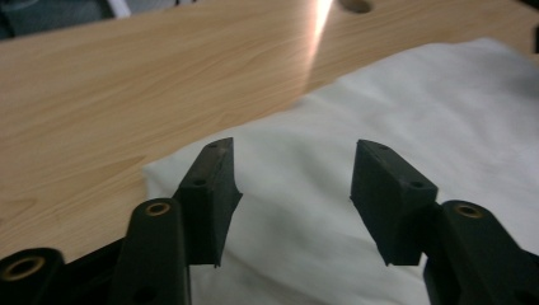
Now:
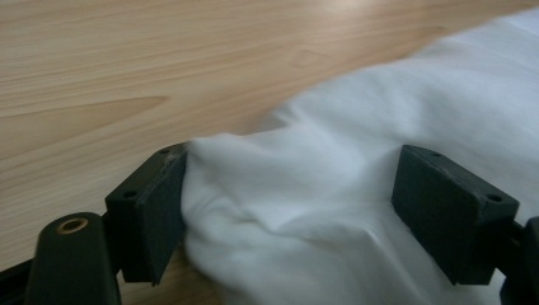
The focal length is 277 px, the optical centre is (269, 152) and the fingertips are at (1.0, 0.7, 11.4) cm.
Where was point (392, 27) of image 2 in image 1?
[287, 87]
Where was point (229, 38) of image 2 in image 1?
[180, 115]
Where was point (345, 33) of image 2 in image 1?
[254, 98]
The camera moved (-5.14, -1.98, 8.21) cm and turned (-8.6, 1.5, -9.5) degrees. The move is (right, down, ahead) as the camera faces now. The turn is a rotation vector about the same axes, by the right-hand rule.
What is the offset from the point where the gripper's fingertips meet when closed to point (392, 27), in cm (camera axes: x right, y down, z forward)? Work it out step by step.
Same point in image 1: (287, 87)
Lens distortion: small
Corrected for the turn = (287, 87) rotated by (8.6, -1.5, 9.5) degrees = (295, 45)
Parallax in x = 295 - 392 = -97 px
Pixels from centre = 295 - 269 = 26 px
Depth = (focal length · move right - pixels from centre · move ahead) / parallax = (277 · (-5.14) - 26 · 8.21) / (-97) = (-1423.78 - 213.46) / (-97) = -1637.24 / (-97) = 16.9 cm
Right of the camera = (x - centre x) · depth / focal length = (392 - 269) · 16.9 / 277 = 7.5 cm
Down from the camera = (y - centre y) · depth / focal length = (27 - 152) · 16.9 / 277 = -7.6 cm
Offset = (right, down, depth) - fingertips = (7.5, -7.6, 16.9) - (1.0, 0.7, 11.4) = (6.5, -8.3, 5.5) cm
If I closed now, would that point be between the fingertips? no
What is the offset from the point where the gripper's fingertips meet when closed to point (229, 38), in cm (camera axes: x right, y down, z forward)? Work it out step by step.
Same point in image 1: (180, 115)
Lens distortion: small
Corrected for the turn = (180, 115) rotated by (8.6, -1.5, 9.5) degrees = (180, 55)
Parallax in x = 180 - 229 = -49 px
Pixels from centre = 180 - 269 = -89 px
Depth = (focal length · move right - pixels from centre · move ahead) / parallax = (277 · (-5.14) - (-89) · 8.21) / (-49) = (-1423.78 - (-730.69)) / (-49) = -693.09 / (-49) = 14.1 cm
Right of the camera = (x - centre x) · depth / focal length = (229 - 269) · 14.1 / 277 = -2.0 cm
Down from the camera = (y - centre y) · depth / focal length = (38 - 152) · 14.1 / 277 = -5.8 cm
Offset = (right, down, depth) - fingertips = (-2.0, -5.8, 14.1) - (1.0, 0.7, 11.4) = (-3.0, -6.5, 2.7) cm
If I closed now, would that point be between the fingertips? no
